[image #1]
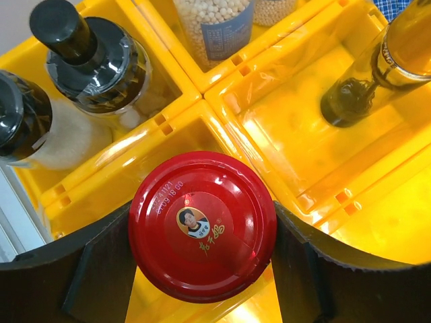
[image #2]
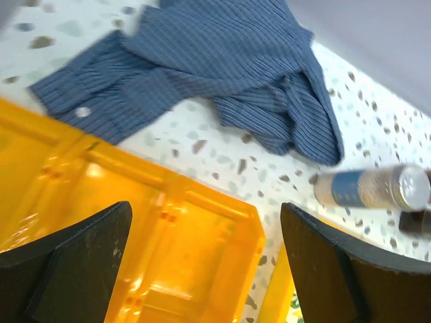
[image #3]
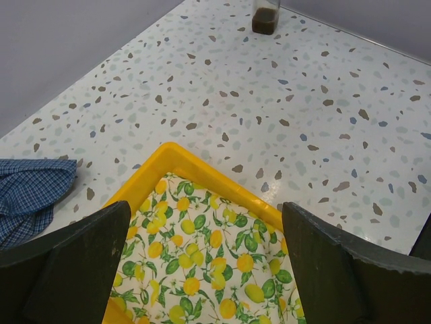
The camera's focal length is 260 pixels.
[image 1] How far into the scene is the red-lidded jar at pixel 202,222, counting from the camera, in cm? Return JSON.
{"estimate_cm": 11.2}

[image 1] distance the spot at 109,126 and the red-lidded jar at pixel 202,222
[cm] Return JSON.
{"estimate_cm": 17.0}

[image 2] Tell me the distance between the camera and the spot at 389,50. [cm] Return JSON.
{"estimate_cm": 49.8}

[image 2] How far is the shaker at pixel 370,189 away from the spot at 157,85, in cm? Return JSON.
{"estimate_cm": 31.8}

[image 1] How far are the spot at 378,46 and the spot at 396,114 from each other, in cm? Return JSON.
{"estimate_cm": 12.8}

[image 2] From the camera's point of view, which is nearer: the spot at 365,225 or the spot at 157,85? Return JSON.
{"estimate": "spot at 157,85"}

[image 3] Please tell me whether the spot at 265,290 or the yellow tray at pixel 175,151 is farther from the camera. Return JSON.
{"estimate": "yellow tray at pixel 175,151"}

